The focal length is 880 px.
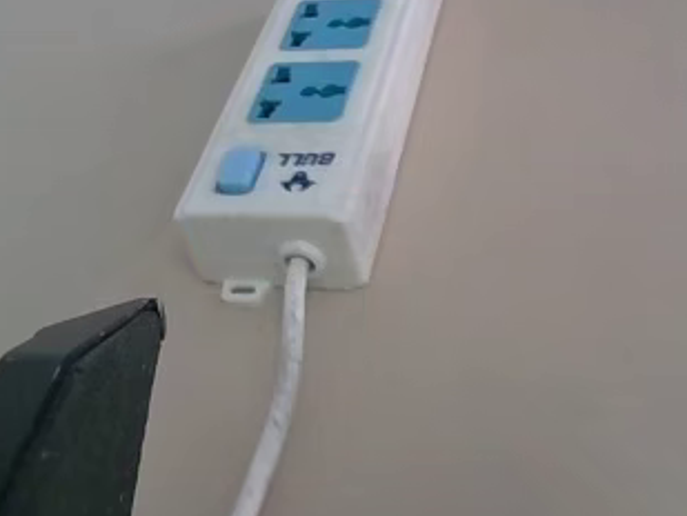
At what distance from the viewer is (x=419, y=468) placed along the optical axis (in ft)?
0.731

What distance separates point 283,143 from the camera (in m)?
0.269

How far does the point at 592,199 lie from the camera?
283 mm

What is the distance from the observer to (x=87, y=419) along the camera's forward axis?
77 millimetres

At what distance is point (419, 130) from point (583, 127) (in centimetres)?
5.8

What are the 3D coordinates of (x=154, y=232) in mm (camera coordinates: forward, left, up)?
(303, 64, 9)

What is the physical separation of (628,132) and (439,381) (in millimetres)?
121

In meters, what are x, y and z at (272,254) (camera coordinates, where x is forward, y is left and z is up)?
(0.262, 0.021, 0.001)

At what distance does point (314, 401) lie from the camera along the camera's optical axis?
24.4cm

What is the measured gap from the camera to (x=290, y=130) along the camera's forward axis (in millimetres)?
273

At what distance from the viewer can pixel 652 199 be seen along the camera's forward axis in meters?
0.278

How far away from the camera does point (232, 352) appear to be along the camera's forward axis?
0.261 m

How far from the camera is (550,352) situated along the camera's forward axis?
24.4 cm

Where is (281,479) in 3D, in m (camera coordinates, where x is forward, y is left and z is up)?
(0.226, 0.016, -0.057)

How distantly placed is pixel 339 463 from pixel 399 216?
0.311 ft
